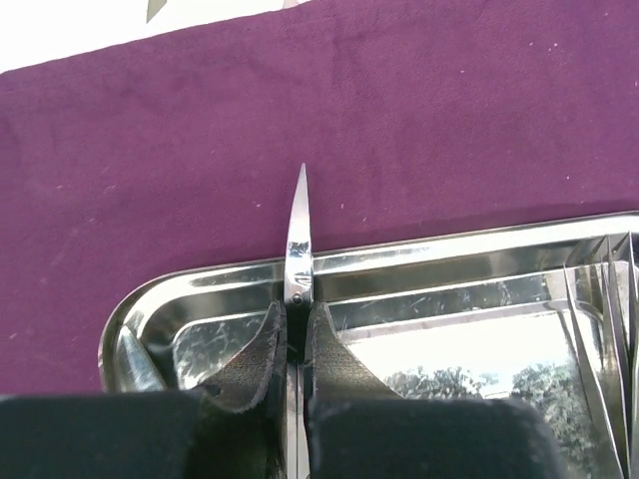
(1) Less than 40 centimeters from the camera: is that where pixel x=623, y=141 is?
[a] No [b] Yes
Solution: b
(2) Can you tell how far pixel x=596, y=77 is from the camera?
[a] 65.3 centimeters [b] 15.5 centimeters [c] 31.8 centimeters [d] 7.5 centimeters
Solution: b
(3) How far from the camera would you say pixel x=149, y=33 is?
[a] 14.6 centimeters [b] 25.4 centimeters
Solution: a
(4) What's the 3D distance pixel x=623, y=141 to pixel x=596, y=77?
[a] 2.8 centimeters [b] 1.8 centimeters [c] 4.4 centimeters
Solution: a
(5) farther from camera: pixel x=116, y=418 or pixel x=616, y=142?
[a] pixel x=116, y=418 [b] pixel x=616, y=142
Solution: b
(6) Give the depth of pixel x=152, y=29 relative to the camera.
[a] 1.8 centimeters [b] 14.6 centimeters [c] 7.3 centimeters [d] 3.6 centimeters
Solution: b
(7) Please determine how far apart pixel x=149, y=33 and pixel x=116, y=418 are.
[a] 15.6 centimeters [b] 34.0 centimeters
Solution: a
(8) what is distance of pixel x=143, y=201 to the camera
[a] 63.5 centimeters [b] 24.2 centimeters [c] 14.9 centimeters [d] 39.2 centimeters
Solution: c
